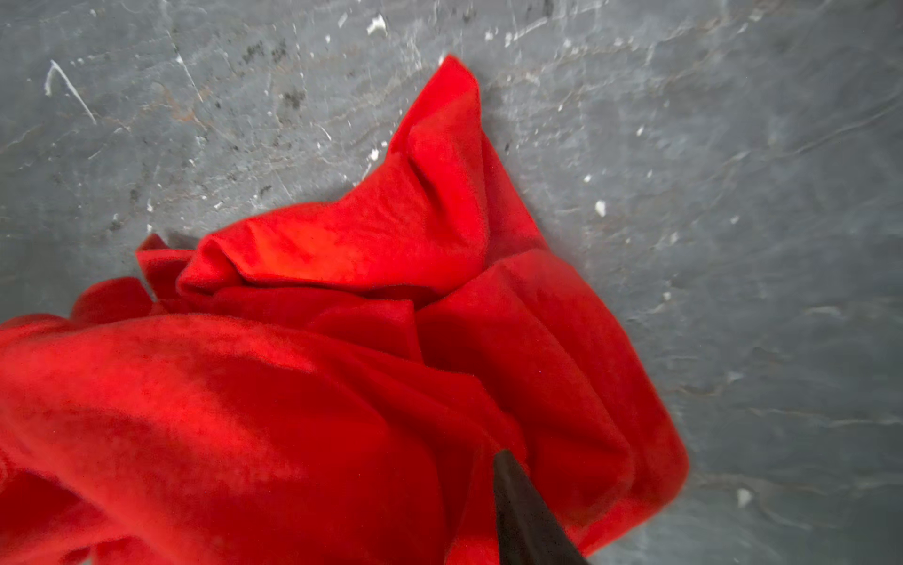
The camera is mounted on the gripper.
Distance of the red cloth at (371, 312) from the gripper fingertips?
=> 5.3 centimetres
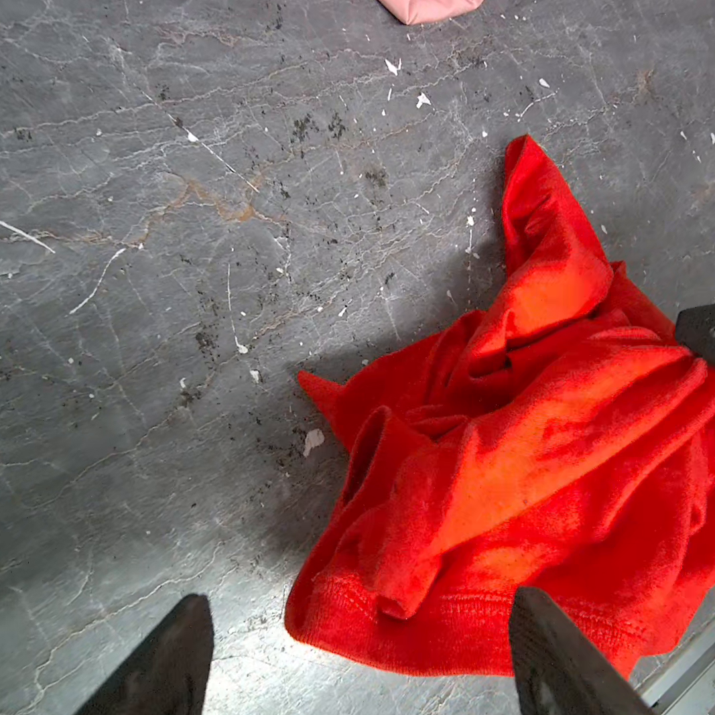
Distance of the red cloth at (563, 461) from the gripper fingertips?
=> 10.3 centimetres
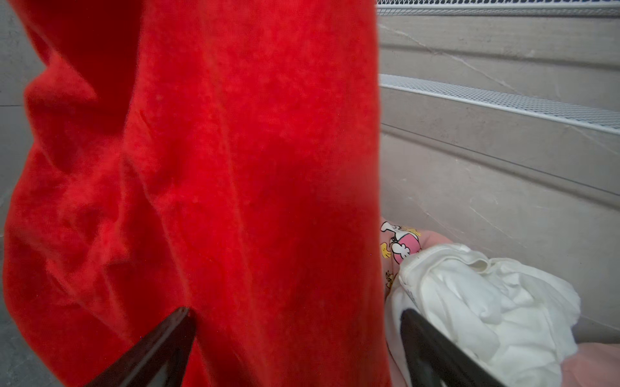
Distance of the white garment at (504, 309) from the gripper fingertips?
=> 24.0 centimetres
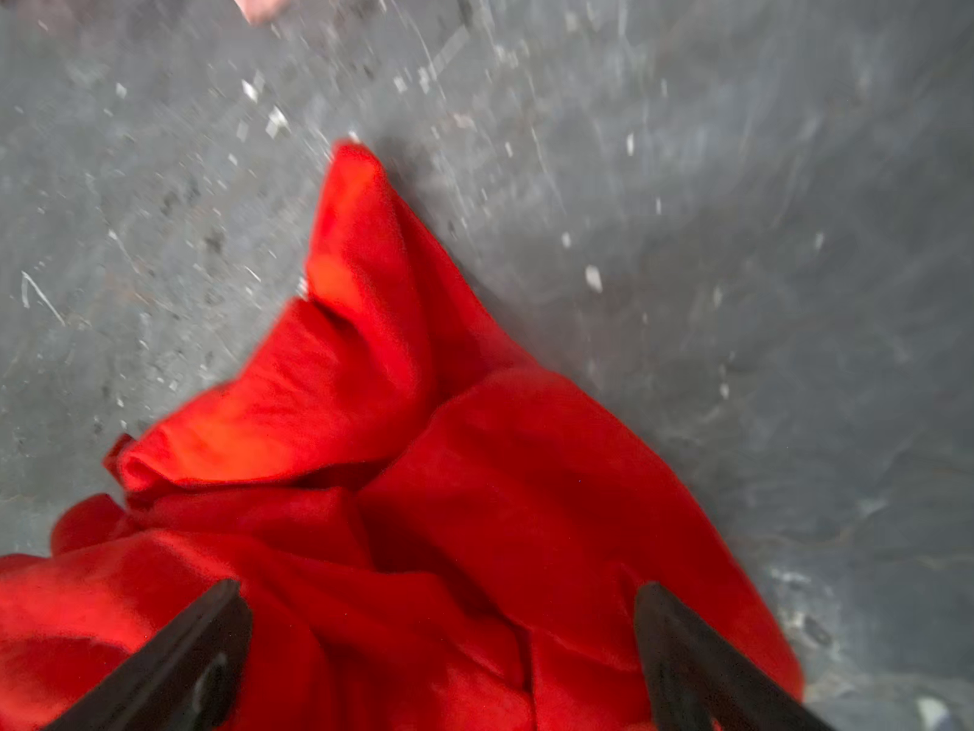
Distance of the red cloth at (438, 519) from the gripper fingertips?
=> 2.6 centimetres
